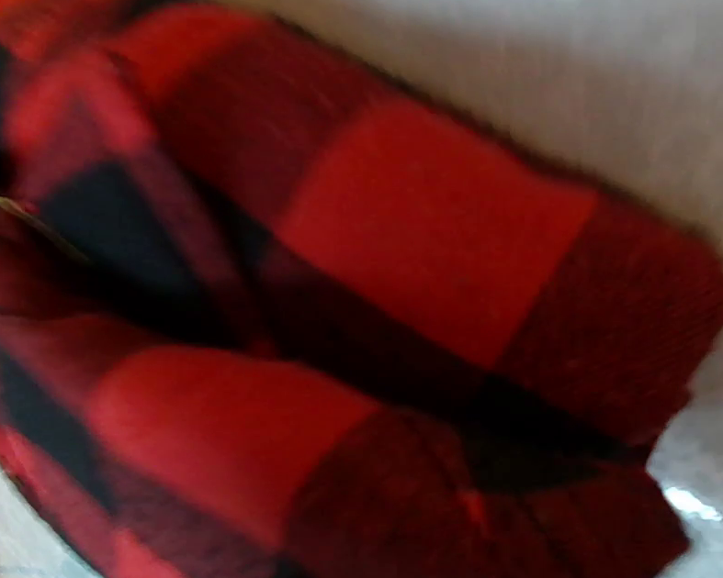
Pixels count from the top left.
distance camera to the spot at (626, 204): 107 mm
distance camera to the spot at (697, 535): 103 mm
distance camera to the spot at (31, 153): 122 mm
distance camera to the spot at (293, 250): 100 mm
